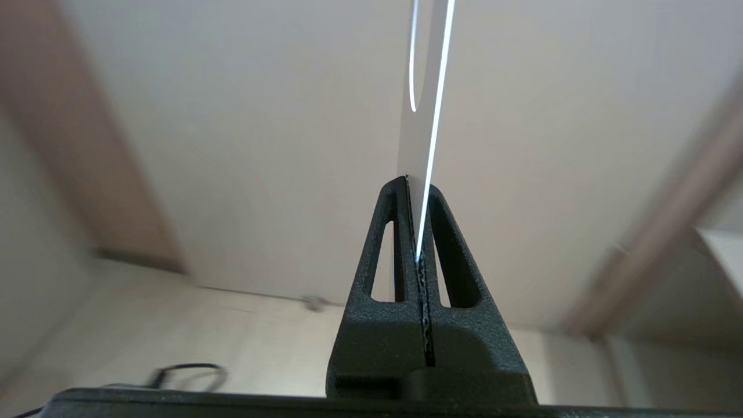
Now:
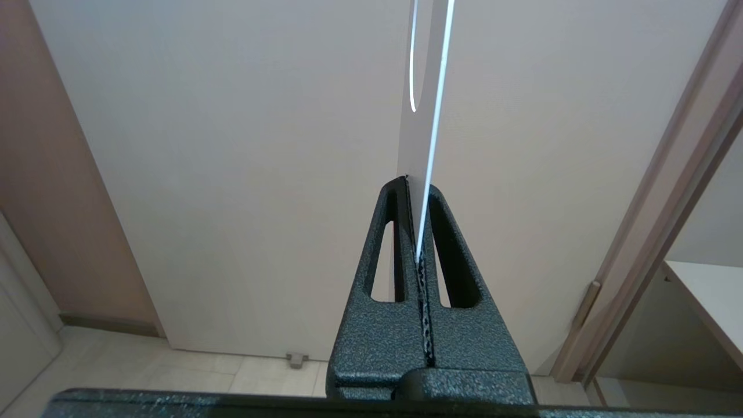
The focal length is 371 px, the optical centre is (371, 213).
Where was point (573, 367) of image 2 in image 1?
[586, 323]
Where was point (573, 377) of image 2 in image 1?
[584, 332]
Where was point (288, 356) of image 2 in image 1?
[306, 299]
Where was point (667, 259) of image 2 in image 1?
[707, 229]
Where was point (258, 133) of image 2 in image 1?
[274, 79]
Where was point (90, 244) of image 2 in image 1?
[112, 185]
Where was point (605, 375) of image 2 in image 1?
[619, 335]
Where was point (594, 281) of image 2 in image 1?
[617, 245]
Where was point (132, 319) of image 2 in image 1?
[158, 256]
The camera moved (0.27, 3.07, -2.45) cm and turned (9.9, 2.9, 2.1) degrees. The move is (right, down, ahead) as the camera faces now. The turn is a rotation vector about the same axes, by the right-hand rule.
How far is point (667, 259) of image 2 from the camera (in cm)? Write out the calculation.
Same point in image 1: (707, 229)
Lens distortion: too large to triangulate
Depth by eye: about 59.7 cm
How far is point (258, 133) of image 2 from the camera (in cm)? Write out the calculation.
Same point in image 1: (274, 79)
Lens distortion: small
Without the rotation = (274, 79) rotated by (-9.9, -2.9, -2.1) degrees = (255, 150)
Disparity in y = 150 - 133 = 17 px
Pixels from centre = 150 - 213 = -63 px
Depth = (focal length * move down - pixels from centre * move ahead) / disparity = (371 * 3.07 - (-63) * (-2.45)) / 17 = (1138.97 - 154.35) / 17 = 984.62 / 17 = 57.9 cm
